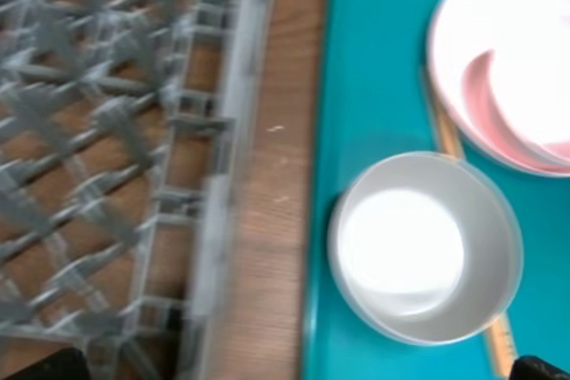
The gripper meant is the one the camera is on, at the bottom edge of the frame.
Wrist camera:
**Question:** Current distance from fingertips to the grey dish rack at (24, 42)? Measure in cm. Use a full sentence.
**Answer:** Measured at the fingertips, my distance to the grey dish rack is 31.5 centimeters.

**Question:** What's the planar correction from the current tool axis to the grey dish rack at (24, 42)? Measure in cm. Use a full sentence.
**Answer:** The sideways and vertical offset from the gripper's axis to the grey dish rack at (24, 42) is 18.8 centimeters to the left and 5.0 centimeters up.

